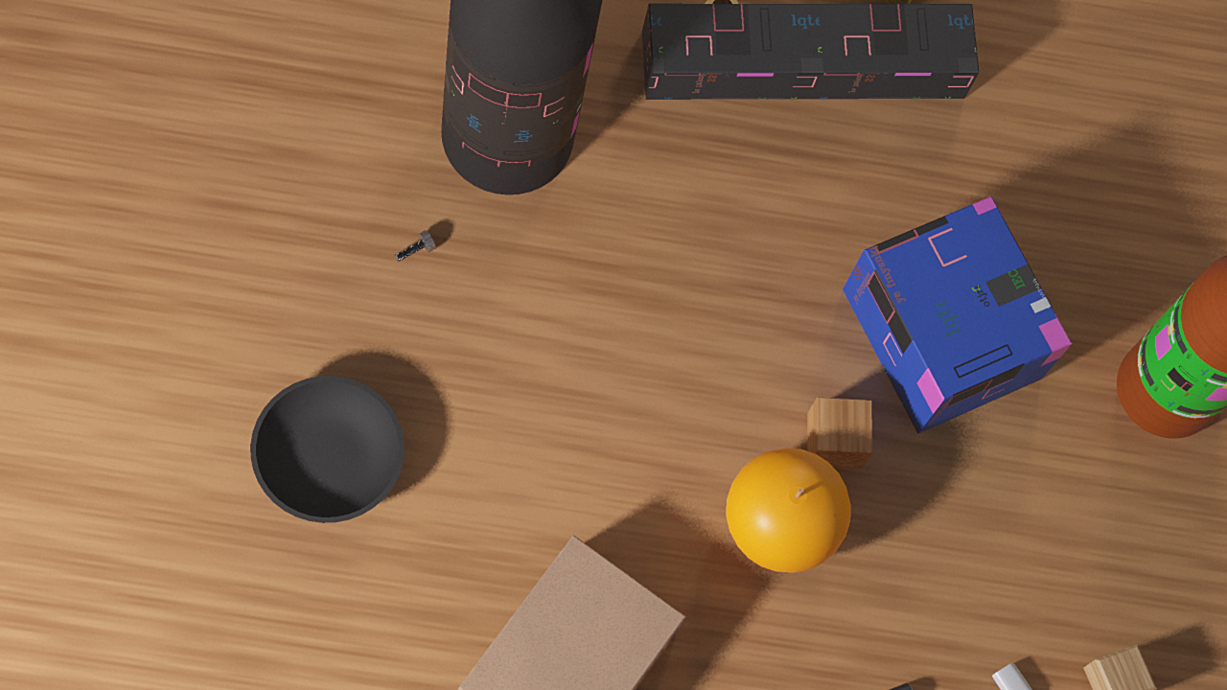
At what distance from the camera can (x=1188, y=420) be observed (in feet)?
4.385

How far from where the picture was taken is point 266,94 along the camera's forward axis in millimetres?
1384

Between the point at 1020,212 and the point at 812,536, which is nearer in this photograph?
the point at 812,536

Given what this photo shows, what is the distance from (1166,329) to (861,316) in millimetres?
171

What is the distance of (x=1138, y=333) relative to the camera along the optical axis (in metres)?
1.388

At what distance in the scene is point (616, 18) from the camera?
1420mm

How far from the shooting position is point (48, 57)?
1.378 metres

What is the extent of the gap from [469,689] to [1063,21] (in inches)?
21.33

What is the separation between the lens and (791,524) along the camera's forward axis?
1271 mm

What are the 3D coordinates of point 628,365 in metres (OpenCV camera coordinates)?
(0.008, 0.011, 1.353)

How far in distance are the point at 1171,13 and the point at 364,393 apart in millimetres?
539

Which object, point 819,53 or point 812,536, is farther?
point 819,53

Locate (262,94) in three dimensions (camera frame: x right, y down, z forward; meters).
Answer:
(-0.200, -0.142, 1.384)

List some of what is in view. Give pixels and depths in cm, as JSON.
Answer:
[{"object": "box", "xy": [808, 51], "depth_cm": 138.4}, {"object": "bolt", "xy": [419, 245], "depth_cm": 135.5}]

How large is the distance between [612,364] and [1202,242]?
0.354 meters

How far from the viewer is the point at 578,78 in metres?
1.265

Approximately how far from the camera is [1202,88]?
1442 millimetres

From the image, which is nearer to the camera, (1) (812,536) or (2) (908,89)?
(1) (812,536)
